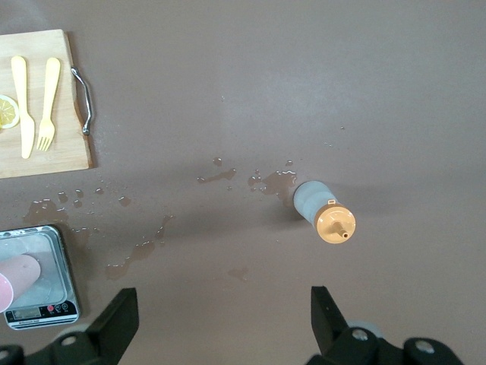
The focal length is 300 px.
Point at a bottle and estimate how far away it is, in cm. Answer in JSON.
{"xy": [332, 220], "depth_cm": 39.4}
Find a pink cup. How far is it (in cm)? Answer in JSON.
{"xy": [19, 270], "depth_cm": 48.5}
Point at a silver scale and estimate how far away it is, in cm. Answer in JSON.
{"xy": [49, 303], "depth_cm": 55.6}
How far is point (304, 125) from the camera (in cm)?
53.0
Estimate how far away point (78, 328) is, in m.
0.608
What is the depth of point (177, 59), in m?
0.513
